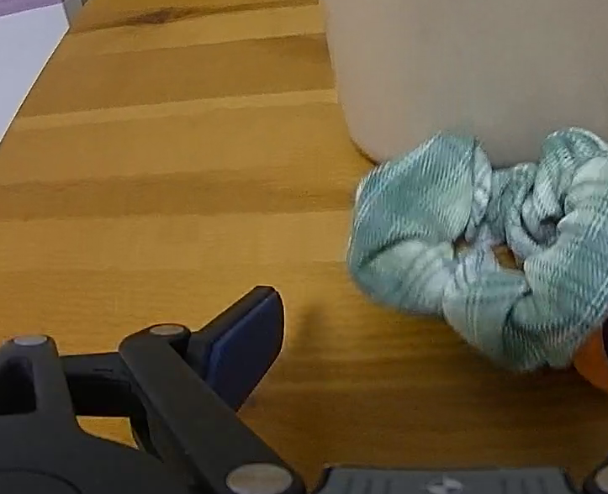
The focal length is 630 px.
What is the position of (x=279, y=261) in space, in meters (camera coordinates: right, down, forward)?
(-0.008, 0.005, 0.215)

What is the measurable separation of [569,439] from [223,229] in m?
0.137

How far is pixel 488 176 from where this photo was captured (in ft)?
0.604

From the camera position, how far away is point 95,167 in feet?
0.861

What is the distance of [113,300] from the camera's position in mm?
215

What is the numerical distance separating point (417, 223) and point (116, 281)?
0.111 meters

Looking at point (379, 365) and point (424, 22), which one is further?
point (379, 365)

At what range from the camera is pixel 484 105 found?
0.606 feet

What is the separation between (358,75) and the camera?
19.2cm

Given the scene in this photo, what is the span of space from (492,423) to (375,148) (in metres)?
0.102

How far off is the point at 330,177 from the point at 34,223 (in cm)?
12.6

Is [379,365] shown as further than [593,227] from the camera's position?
Yes

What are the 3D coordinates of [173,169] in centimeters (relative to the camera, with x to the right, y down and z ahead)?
(-5.4, -3.0, 25.4)

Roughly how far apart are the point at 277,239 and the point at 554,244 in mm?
99

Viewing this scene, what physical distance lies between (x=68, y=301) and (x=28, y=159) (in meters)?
0.093

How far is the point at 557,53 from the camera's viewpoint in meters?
0.163

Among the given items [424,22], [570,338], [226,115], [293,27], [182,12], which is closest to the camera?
[570,338]

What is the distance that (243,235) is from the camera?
0.226 meters

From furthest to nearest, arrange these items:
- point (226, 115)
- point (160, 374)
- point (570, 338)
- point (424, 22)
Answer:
point (226, 115)
point (424, 22)
point (570, 338)
point (160, 374)

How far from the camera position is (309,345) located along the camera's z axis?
0.631 ft

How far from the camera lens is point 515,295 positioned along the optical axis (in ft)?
0.507

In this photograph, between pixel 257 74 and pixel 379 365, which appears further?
pixel 257 74

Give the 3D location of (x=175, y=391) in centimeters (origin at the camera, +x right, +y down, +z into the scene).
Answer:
(-1.9, 2.1, 8.9)
